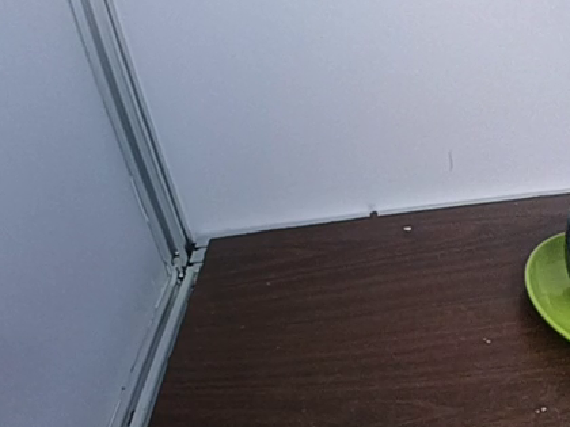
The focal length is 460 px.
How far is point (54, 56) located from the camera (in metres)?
0.340

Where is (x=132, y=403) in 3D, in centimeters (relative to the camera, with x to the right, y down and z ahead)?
(-11.5, 14.3, 31.1)

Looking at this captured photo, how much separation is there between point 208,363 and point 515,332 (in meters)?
0.224

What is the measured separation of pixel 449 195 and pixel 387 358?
0.810ft

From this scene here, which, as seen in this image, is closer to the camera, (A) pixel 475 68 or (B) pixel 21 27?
(B) pixel 21 27

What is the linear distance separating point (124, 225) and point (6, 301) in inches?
7.30

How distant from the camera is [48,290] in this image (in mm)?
286

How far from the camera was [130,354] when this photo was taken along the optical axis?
0.375 metres

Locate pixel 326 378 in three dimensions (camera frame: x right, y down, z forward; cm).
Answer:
(2.8, 10.9, 28.7)

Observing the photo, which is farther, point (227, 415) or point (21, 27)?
point (21, 27)

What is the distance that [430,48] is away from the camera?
415 mm

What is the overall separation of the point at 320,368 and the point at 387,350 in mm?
48

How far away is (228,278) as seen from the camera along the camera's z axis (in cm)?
41.5

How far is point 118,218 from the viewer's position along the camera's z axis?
1.357 feet

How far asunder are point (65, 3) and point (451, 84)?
378mm

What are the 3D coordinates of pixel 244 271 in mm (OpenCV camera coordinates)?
(-37, 54, 418)

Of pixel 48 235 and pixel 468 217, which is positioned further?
pixel 468 217

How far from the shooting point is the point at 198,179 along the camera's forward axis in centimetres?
48.9

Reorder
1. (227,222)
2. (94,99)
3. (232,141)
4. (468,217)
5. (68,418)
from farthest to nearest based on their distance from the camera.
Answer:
(227,222), (232,141), (468,217), (94,99), (68,418)

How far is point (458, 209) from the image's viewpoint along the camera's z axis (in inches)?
17.52

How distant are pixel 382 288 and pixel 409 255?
0.169ft

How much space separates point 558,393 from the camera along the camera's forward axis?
23.3 centimetres

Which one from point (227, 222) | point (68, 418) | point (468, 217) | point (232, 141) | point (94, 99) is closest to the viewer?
point (68, 418)
